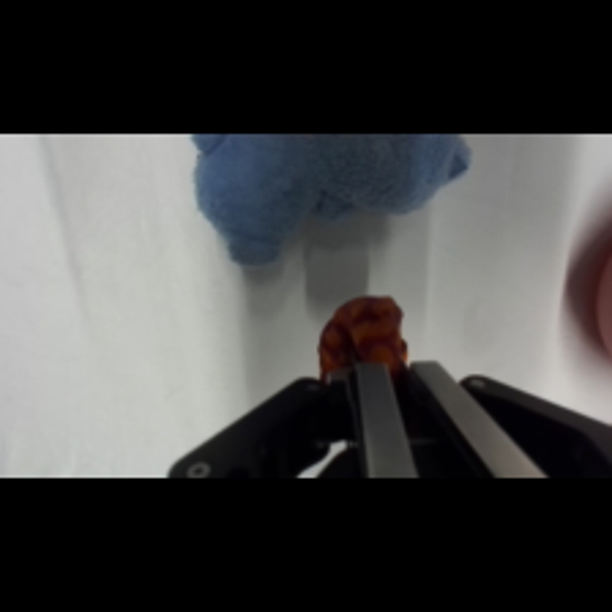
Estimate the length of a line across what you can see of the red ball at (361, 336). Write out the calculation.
Physical size: about 3.4 cm
Edge pixels: (322, 341), (400, 332)
Size in the image = sqrt((400 - 322)^2 + (341 - 332)^2) = 79 px
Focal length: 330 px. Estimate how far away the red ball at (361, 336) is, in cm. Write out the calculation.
Distance = focal length * physical size / size in the image = 330 * 3.4 / 79 = 14.2 cm
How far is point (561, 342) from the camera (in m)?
0.259
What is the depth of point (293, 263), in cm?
24.2
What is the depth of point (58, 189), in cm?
22.8
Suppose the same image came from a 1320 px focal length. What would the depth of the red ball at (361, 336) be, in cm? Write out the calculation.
Distance = focal length * physical size / size in the image = 1320 * 3.4 / 79 = 56.8 cm
